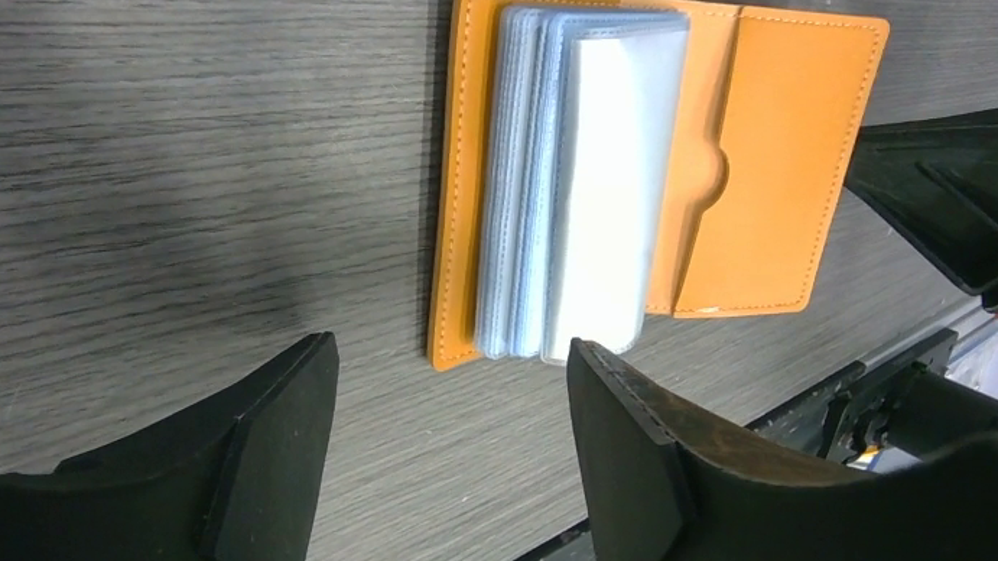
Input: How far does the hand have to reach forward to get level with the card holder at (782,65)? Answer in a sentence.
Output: Projected onto the approach axis, the distance from the fingertips to the card holder at (782,65) comes to 9.1 centimetres.
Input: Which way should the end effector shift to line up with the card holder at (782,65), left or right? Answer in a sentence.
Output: To line up with the card holder at (782,65), the gripper must shift right.
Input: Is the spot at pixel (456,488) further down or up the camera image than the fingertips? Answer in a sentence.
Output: The spot at pixel (456,488) is further down in the camera image.
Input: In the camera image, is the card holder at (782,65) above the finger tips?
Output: Yes.
